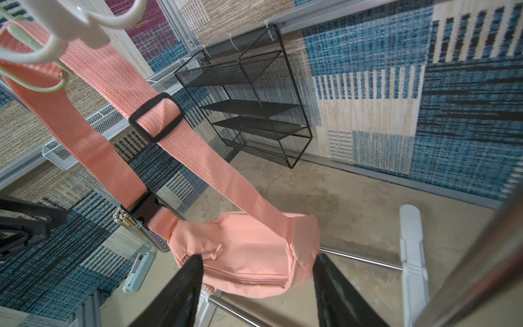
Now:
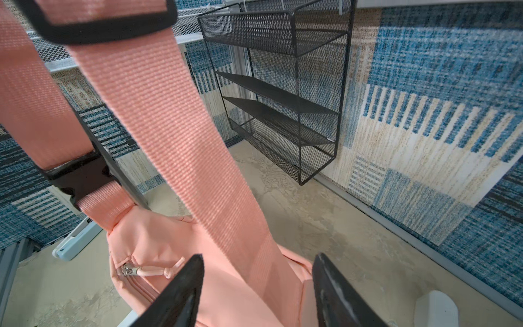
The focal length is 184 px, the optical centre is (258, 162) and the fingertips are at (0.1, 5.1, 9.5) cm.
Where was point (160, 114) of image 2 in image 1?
[190, 153]
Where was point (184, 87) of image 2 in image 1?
[194, 137]
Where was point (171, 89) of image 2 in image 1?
[190, 141]
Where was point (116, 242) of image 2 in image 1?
[174, 245]
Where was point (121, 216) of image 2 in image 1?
[172, 229]
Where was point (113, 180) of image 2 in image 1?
[162, 206]
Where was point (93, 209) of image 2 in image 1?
[156, 227]
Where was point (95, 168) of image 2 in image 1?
[151, 200]
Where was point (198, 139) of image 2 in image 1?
[207, 159]
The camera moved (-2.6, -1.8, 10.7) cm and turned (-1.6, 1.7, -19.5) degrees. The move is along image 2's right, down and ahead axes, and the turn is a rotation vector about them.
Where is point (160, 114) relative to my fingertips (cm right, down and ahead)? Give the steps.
Match in image 1: (190, 153)
Lens distortion: small
With the camera's turn undone = (190, 153) rotated by (1.6, -1.7, 19.5) degrees = (191, 124)
Parallax in x = 191 - 160 = 31 px
Pixels from centre = 191 - 258 = -67 px
Depth = (focal length × move right - pixels from centre × move ahead) / parallax = (184 × (-2.6) - (-67) × 10.7) / 31 = (-478.4 - (-716.9)) / 31 = 238.5 / 31 = 7.7 cm
Right of the camera ≈ -4.1 cm
Down from the camera ≈ -1.8 cm
Offset = (right, down, depth) - fingertips = (-4.1, -1.8, 7.7) - (0.1, 5.1, 9.5) = (-4.2, -6.9, -1.8) cm
Is that point where the fingertips would close? no
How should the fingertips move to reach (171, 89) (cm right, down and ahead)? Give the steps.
Match in image 1: (190, 141)
Lens distortion: small
With the camera's turn undone = (190, 141) rotated by (1.6, -1.7, 19.5) degrees = (195, 113)
Parallax in x = 195 - 171 = 24 px
Pixels from centre = 195 - 258 = -63 px
Depth = (focal length × move right - pixels from centre × move ahead) / parallax = (184 × (-2.6) - (-63) × 10.7) / 24 = (-478.4 - (-674.1)) / 24 = 195.7 / 24 = 8.2 cm
Right of the camera ≈ -3.9 cm
Down from the camera ≈ -3.0 cm
Offset = (right, down, depth) - fingertips = (-3.9, -3.0, 8.2) - (0.1, 5.1, 9.5) = (-4.0, -8.1, -1.3) cm
Is that point where the fingertips would close? no
